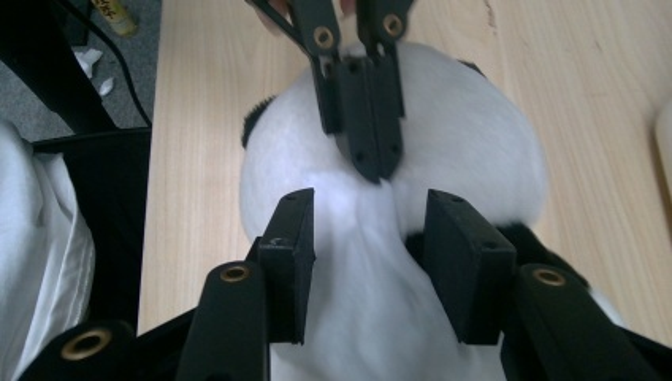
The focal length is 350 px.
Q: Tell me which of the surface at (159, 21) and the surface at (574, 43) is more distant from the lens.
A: The surface at (159, 21)
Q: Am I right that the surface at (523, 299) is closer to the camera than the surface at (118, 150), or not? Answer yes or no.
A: Yes
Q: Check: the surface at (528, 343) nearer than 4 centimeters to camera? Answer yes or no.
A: No
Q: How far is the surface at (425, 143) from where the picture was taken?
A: 13.0 centimeters
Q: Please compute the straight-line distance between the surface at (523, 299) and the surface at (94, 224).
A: 34.4 centimeters
